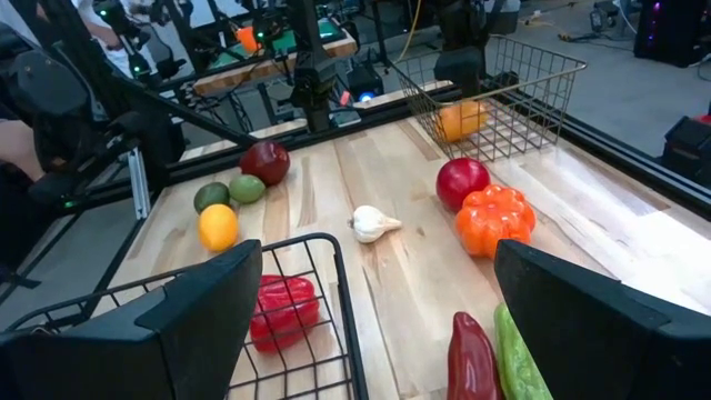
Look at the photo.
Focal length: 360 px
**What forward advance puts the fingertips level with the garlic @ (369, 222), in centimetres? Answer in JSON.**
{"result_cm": 30.9}

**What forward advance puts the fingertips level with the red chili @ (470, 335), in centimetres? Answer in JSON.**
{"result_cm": 13.7}

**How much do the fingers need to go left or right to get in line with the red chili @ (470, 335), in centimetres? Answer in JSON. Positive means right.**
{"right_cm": 8.4}

